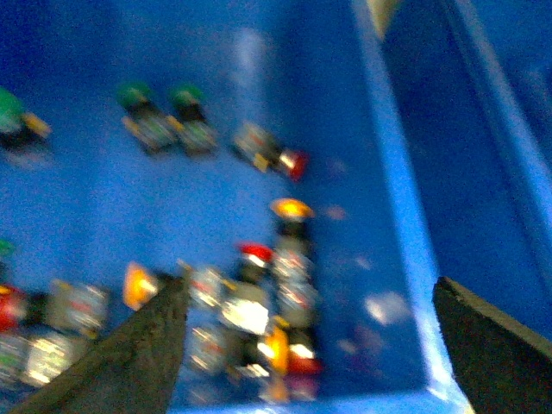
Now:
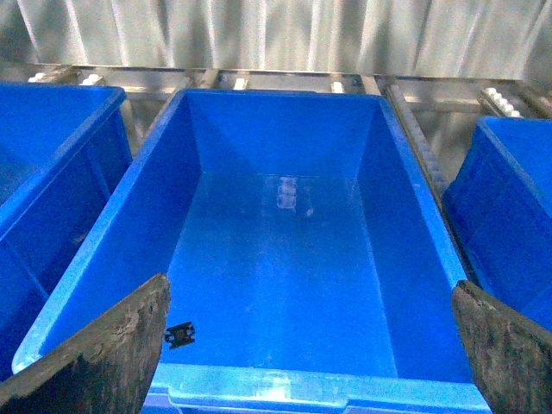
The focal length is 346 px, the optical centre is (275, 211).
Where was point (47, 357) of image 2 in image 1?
on the gripper
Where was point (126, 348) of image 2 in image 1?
on the gripper
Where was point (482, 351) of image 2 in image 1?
on the gripper
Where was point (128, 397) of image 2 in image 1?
on the gripper
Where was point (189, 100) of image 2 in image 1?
out of view
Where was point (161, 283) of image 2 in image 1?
on the gripper
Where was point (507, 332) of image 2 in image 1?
on the gripper
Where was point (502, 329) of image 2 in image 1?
on the gripper
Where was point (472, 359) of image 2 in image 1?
on the gripper
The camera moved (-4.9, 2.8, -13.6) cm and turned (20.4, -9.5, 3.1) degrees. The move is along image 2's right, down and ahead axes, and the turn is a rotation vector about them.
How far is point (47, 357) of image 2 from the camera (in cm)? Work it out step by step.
Same point in image 1: it moves with the camera, so can't triangulate
Depth ≈ 6.6 cm
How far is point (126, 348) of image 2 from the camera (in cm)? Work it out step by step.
Same point in image 1: it moves with the camera, so can't triangulate
Depth ≈ 7.7 cm
